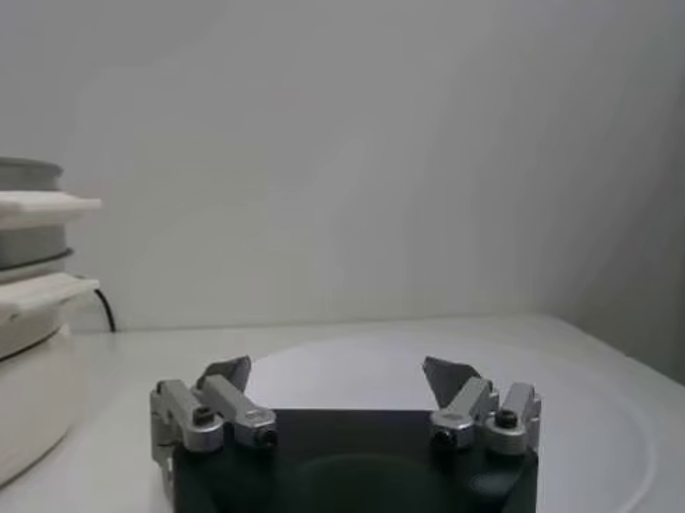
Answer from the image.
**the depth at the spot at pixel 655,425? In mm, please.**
Depth: 352 mm.

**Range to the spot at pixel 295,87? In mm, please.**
It's roughly 604 mm from the lens.

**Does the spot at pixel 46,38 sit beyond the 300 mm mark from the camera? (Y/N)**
Y.

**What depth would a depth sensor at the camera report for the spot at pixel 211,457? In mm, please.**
It's about 135 mm away.

